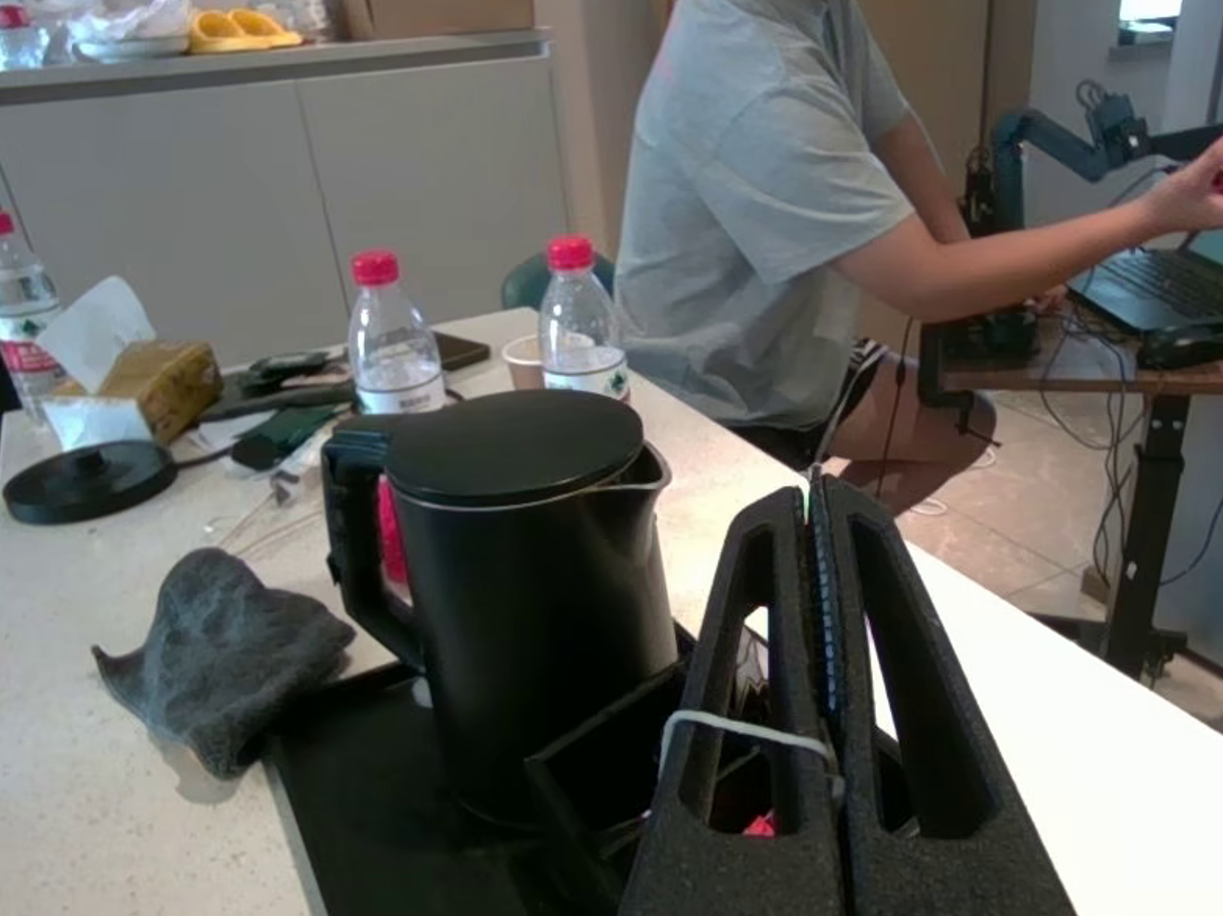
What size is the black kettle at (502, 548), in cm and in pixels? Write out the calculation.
True span ≈ 20.9 cm
Opposite edges: (490, 397), (525, 822)
Span in the image = √((525 - 490)² + (822 - 397)²) = 426 px
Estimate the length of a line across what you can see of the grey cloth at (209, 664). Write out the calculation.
True span ≈ 11.1 cm
Opposite edges: (152, 728), (276, 591)
Span in the image = √((276 - 152)² + (728 - 591)²) = 185 px
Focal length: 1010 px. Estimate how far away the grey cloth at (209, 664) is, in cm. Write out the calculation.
Depth = focal length · true span / span in the image = 1010 · 11.1 / 185 = 60.6 cm
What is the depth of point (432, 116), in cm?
204.4
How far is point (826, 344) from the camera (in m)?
1.30
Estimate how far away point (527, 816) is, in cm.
49.8
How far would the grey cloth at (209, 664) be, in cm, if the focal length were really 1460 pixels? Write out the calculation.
Depth = focal length · true span / span in the image = 1460 · 11.1 / 185 = 87.6 cm
